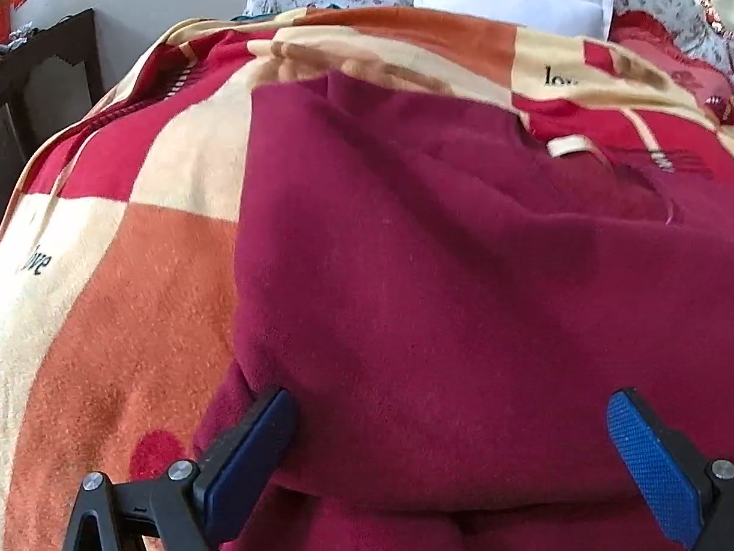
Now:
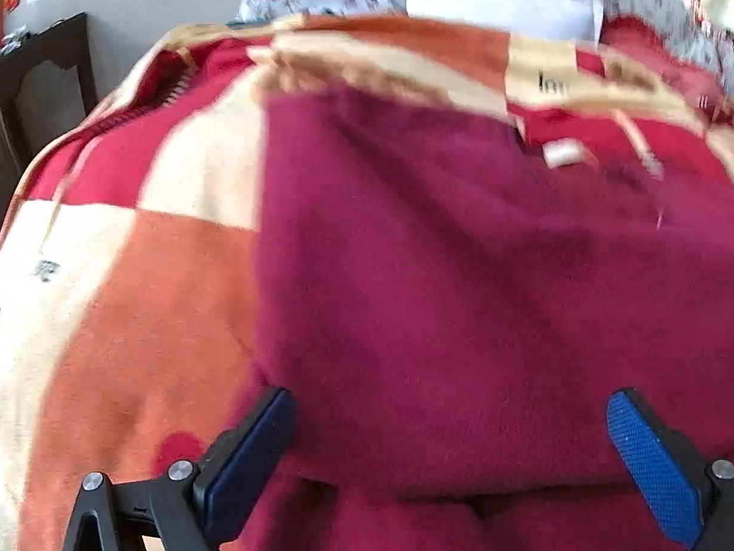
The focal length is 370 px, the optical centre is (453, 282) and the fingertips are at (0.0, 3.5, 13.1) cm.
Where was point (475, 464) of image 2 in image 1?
[469, 474]
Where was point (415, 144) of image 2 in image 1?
[410, 135]
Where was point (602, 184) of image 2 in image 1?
[609, 181]
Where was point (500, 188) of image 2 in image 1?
[499, 181]
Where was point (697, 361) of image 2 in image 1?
[702, 365]
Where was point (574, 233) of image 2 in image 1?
[578, 229]
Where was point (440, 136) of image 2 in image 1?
[437, 128]
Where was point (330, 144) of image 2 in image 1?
[321, 135]
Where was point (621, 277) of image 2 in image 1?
[627, 275]
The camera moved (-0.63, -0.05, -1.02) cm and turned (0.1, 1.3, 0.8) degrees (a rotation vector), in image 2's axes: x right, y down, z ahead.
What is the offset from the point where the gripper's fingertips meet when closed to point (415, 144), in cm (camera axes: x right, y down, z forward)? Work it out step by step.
In image 1: (410, 135)
Lens distortion: small
Corrected for the turn = (410, 135) rotated by (-0.1, -1.3, -0.8) degrees = (399, 136)
Disparity in x = 399 - 415 = -16 px
Pixels from centre = 399 - 453 = -54 px
Depth = (focal length * move right - pixels from centre * move ahead) / disparity = (370 * (-0.63) - (-54) * (-1.02)) / (-16) = (-233.1 - 55.08) / (-16) = -288.18 / (-16) = 18.0 cm
Right of the camera ≈ -1.9 cm
Down from the camera ≈ -7.1 cm
Offset = (right, down, depth) - fingertips = (-1.9, -7.1, 18.0) - (0.0, 3.5, 13.1) = (-1.9, -10.6, 4.9) cm
Between the fingers? no
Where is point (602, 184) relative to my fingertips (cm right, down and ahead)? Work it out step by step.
In image 1: (609, 181)
Lens distortion: too large to triangulate
Depth ≈ 20.0 cm
Right of the camera ≈ 8.8 cm
Down from the camera ≈ -5.7 cm
Offset = (right, down, depth) - fingertips = (8.8, -5.7, 20.0) - (0.0, 3.5, 13.1) = (8.8, -9.2, 6.9) cm
Between the fingers? no
